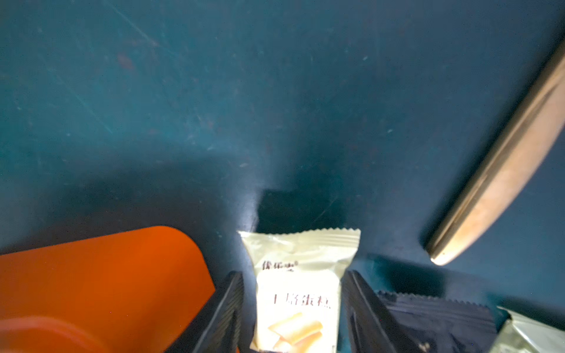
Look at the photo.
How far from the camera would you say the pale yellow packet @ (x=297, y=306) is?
9.6 cm.

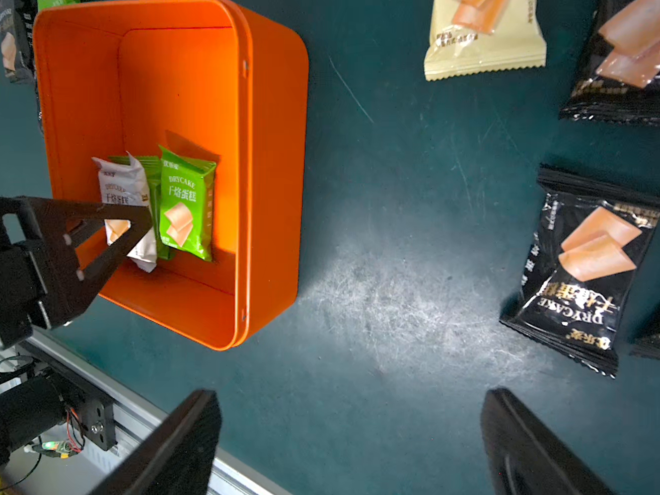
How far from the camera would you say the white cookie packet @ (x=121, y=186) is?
26.1 cm.

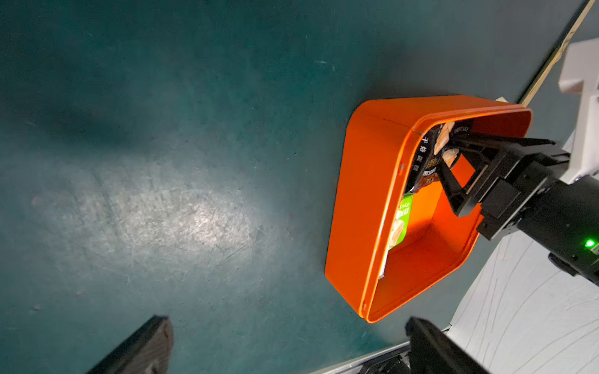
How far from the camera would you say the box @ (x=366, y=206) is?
19.2 cm.

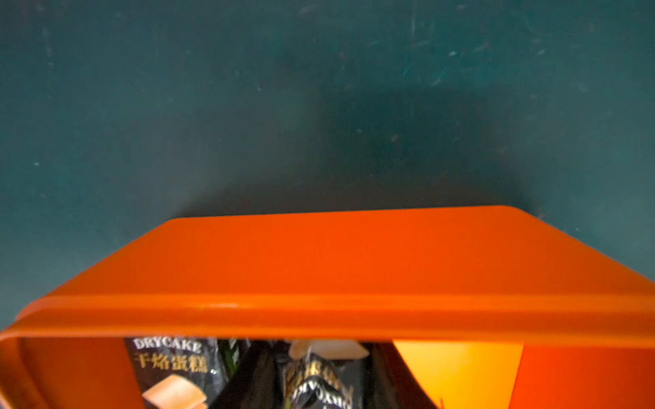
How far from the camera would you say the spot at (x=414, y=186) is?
9.3 cm.

